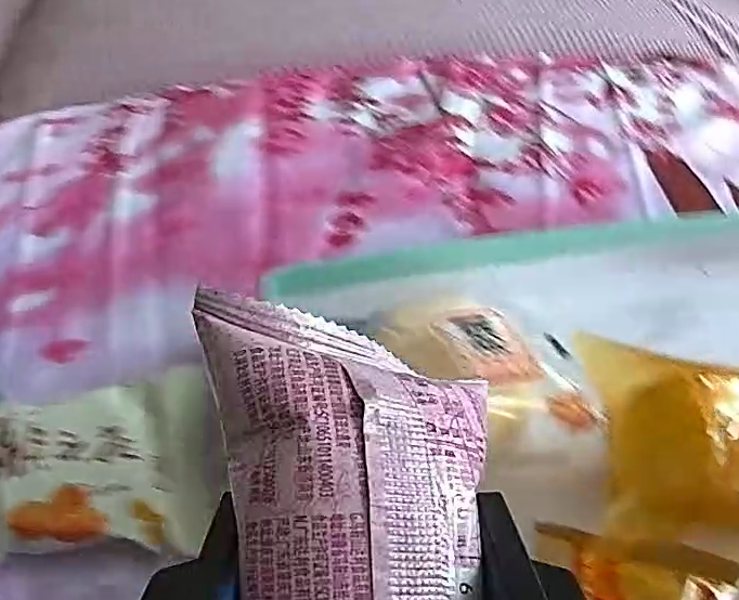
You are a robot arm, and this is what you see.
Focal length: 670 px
How much extra depth does the pink cartoon cloth at pixel (249, 161) have over the cream packet at pixel (65, 464)? -> roughly 123 mm
I'd like the distance from the camera to the pink snack packet at pixel (359, 572). -> roughly 87 mm
From the camera, how far is the spot at (451, 352)? -> roughly 178 mm
Need to know if the green-rimmed white tray at pixel (575, 246) is further from the camera than the spot at (435, 562). -> yep
